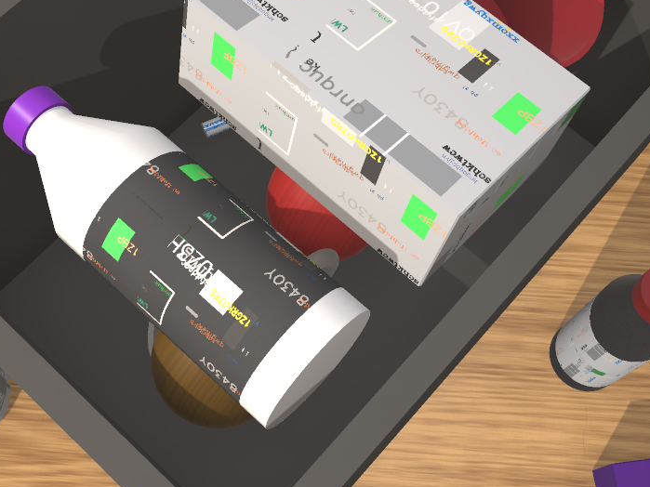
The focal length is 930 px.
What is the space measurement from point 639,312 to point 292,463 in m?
0.224

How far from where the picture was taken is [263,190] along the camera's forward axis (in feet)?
2.039

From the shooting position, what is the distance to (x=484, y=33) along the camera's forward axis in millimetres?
425

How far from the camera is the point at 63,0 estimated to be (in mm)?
438

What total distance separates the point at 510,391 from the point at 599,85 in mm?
202

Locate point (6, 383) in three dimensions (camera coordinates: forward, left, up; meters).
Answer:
(0.560, 0.192, -0.085)

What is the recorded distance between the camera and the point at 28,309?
23.14 inches

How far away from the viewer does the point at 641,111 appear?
0.406 meters

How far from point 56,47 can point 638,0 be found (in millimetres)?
312

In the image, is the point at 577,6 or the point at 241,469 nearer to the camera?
the point at 577,6

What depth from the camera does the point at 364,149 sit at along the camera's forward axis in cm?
38.4

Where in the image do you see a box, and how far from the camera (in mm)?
(378,96), 394 mm

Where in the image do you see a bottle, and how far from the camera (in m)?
[189,256], 0.376 m

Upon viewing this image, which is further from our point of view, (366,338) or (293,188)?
(366,338)

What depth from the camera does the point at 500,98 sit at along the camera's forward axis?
15.99 inches

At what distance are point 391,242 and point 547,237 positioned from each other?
68 mm

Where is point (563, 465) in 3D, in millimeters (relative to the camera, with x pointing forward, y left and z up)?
(570, -147, -136)

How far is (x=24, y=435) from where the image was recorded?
56.4cm
